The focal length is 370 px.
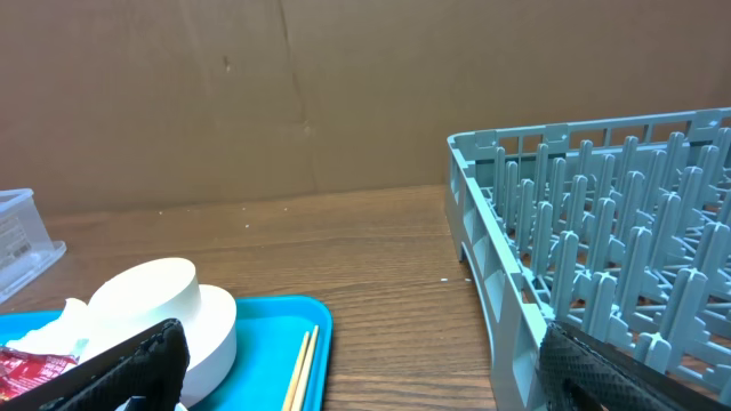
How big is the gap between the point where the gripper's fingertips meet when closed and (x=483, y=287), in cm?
24.2

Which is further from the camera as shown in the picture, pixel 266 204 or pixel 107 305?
pixel 266 204

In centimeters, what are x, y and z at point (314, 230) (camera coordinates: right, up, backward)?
(-6.9, -3.8, -54.0)

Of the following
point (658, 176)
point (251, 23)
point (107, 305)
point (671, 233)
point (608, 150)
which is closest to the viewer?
point (107, 305)

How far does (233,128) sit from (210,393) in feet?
1.378

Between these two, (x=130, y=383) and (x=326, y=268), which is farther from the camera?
(x=326, y=268)

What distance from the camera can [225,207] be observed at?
0.650 meters

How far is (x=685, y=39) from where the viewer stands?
1.707ft

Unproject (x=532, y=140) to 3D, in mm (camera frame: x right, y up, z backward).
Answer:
(243, 90, -525)

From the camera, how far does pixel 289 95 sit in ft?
1.893

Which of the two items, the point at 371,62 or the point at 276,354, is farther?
the point at 371,62

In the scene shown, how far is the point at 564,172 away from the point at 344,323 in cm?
29.7

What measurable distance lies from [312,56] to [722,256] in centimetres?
51.0

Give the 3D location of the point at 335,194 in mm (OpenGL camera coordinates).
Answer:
(-47, 16, -645)

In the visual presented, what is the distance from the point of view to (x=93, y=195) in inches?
26.54

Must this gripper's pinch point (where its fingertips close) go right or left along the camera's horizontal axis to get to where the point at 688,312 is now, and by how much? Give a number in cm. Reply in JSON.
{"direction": "right", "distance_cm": 21.2}

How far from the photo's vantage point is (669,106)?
56.0cm

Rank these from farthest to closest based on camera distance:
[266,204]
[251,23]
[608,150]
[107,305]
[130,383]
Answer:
[266,204], [251,23], [608,150], [107,305], [130,383]

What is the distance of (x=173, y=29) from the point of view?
54.1 cm

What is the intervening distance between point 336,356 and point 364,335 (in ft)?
0.113

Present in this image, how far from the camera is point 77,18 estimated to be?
1.775ft

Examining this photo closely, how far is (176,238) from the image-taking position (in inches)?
22.42

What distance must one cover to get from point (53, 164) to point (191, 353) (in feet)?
1.930

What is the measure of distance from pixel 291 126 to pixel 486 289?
1.374ft

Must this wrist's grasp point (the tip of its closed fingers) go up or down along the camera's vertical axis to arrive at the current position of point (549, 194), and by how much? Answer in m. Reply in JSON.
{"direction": "up", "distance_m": 0.046}

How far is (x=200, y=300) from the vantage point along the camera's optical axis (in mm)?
313

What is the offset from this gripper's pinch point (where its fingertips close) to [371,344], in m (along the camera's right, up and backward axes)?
(0.009, -0.093, -0.242)
